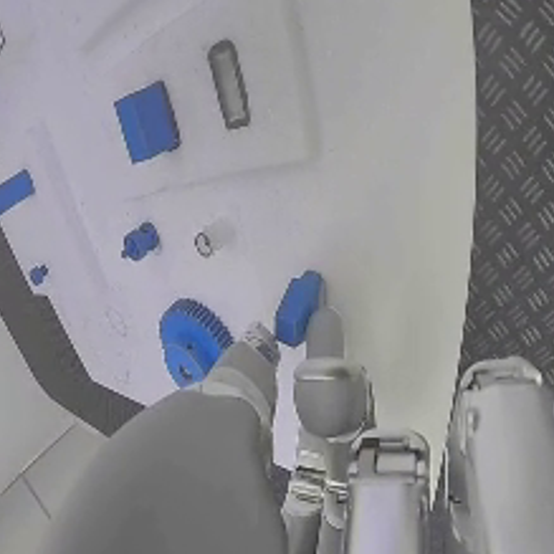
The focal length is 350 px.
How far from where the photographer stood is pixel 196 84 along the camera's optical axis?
0.410 feet

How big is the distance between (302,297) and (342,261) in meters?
0.02

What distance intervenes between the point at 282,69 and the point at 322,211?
4.3 centimetres

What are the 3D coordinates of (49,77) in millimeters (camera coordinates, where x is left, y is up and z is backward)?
(129, 105, -173)

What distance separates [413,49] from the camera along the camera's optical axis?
0.09m

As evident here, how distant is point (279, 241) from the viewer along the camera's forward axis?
5.74 inches

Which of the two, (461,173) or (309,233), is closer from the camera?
(461,173)

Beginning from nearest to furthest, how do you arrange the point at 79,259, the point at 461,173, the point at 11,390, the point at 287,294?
the point at 461,173 → the point at 287,294 → the point at 79,259 → the point at 11,390

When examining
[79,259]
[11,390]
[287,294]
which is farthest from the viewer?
[11,390]

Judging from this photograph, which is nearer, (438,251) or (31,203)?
(438,251)

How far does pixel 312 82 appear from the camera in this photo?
11.2cm

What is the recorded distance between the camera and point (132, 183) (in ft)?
0.55

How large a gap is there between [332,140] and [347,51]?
24mm

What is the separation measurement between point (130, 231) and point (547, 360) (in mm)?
213

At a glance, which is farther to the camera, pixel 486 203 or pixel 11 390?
pixel 11 390

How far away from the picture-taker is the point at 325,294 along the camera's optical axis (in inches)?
5.68

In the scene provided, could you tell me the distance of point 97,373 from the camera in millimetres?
336

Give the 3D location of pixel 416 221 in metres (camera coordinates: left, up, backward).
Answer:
(-0.046, 0.017, -0.113)

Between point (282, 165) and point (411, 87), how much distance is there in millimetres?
51

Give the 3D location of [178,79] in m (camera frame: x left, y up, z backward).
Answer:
(0.036, 0.064, -0.128)

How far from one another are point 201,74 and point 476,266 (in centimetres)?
11.1

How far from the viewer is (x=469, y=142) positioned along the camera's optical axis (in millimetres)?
95

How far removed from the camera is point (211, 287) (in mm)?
180
